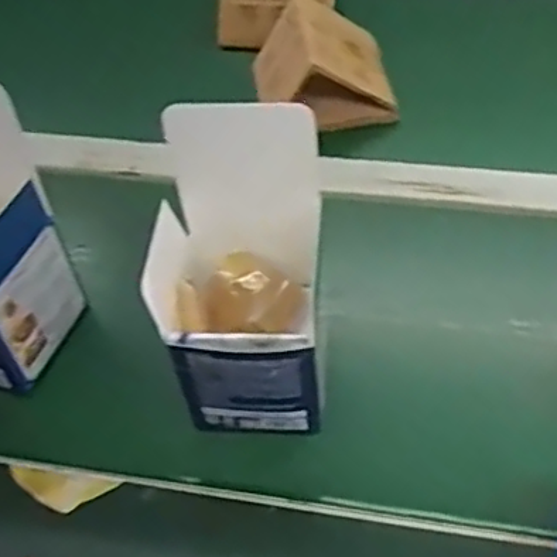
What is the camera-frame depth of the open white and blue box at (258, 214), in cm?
44.3
